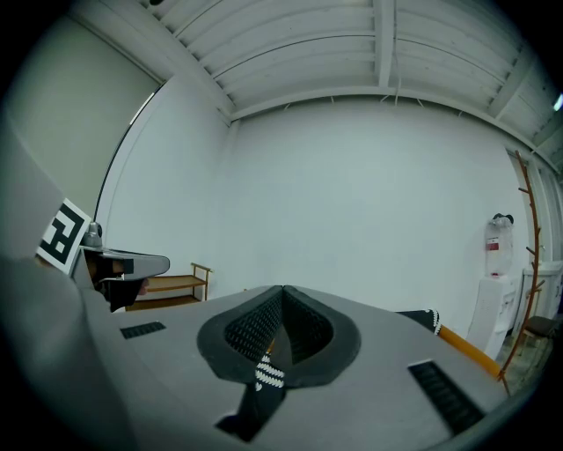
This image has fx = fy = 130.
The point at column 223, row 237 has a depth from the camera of 1.3 meters.
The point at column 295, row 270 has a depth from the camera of 1.0 meters.
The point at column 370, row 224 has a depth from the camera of 0.9 meters.
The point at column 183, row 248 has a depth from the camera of 1.2 meters.
